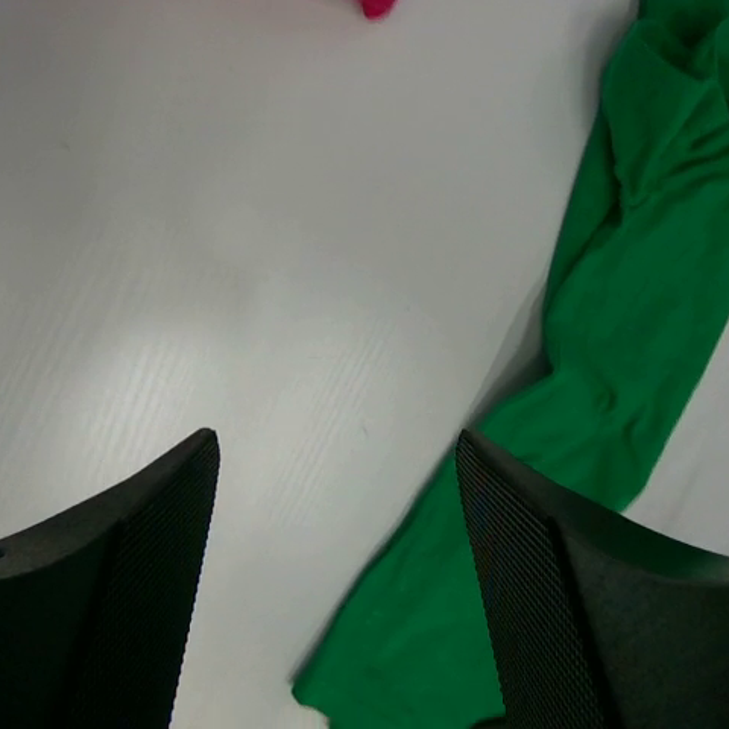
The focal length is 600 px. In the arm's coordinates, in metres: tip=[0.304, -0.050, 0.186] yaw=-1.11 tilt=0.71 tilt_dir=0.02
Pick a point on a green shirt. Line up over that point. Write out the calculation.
Green shirt: pixel (652, 304)
Going straight down, the gripper lands at: (221, 326)
Error right in the picture ~ 0.275 m
Error up in the picture ~ 0.002 m
Picture right, in the arm's axes = (cos(yaw), sin(yaw)) = (cos(-1.11), sin(-1.11)) = (0.445, -0.896)
Picture up, in the arm's axes = (-sin(yaw), cos(yaw)) = (0.896, 0.445)
Move = error right * picture right + error up * picture up = 0.275 * (0.445, -0.896) + 0.002 * (0.896, 0.445) = (0.124, -0.246) m
New position = tip + move = (0.304, -0.050) + (0.124, -0.246) = (0.428, -0.296) m
Length of the move = sqrt(0.124**2 + (-0.246)**2) = 0.275 m
Lined up before moving (within 0.02 m)? 0.275 >= 0.02, so no
